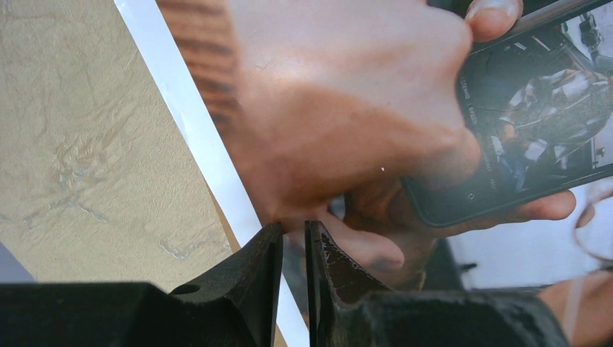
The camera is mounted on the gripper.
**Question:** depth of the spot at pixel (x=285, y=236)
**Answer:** Depth: 15.6 cm.

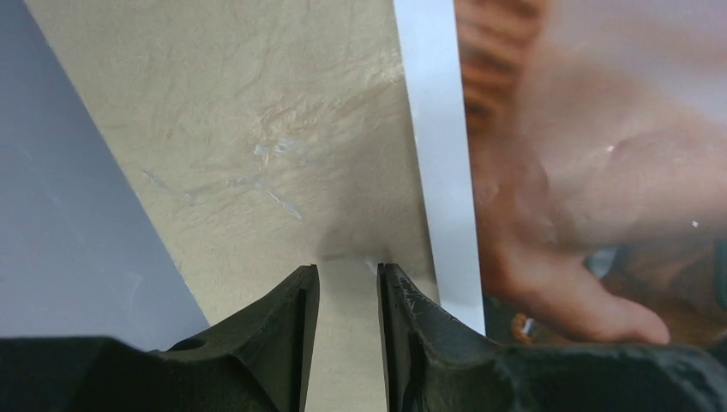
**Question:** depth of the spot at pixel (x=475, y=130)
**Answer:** Depth: 11.9 cm.

